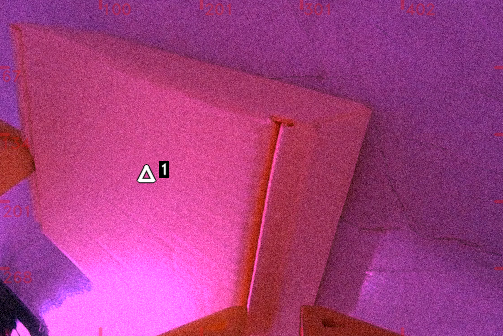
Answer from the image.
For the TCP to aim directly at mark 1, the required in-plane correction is 4.1 centimetres to the left and 2.8 centimetres up.
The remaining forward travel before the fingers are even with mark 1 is 3.6 centimetres.
